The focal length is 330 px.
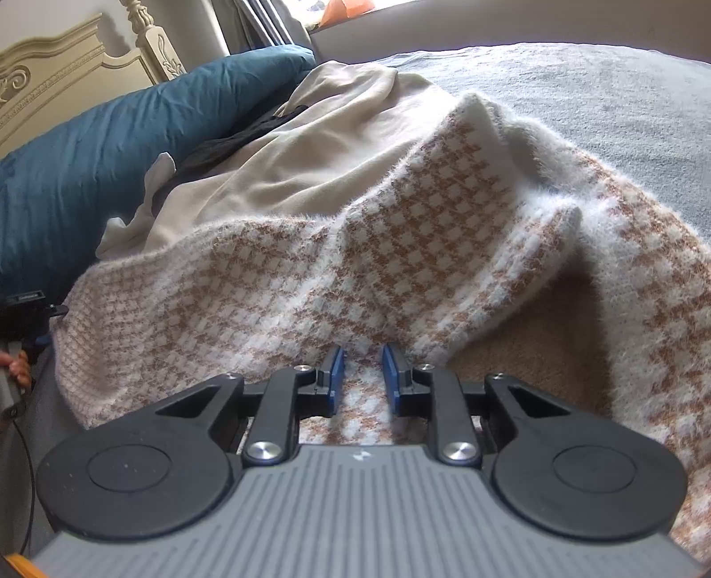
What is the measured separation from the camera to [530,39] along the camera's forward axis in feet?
3.069

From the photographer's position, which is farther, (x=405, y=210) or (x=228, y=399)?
(x=405, y=210)

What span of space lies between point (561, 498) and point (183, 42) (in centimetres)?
182.3

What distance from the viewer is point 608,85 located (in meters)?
0.319

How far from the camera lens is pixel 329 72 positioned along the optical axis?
20.60 inches

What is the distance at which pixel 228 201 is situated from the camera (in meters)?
0.294

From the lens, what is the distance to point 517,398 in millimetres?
90

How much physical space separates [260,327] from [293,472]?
0.134 m

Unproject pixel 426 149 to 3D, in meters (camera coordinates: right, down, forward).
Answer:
(0.032, -0.069, 0.156)

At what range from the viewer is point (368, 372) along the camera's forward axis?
0.506 ft

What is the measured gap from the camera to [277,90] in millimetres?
736

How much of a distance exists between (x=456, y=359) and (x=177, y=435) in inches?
4.80

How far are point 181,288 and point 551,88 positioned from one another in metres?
0.504

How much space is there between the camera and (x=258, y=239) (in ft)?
0.702

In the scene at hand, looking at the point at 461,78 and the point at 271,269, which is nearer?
the point at 271,269

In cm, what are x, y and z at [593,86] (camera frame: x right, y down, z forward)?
(33.4, -29.0, 32.9)
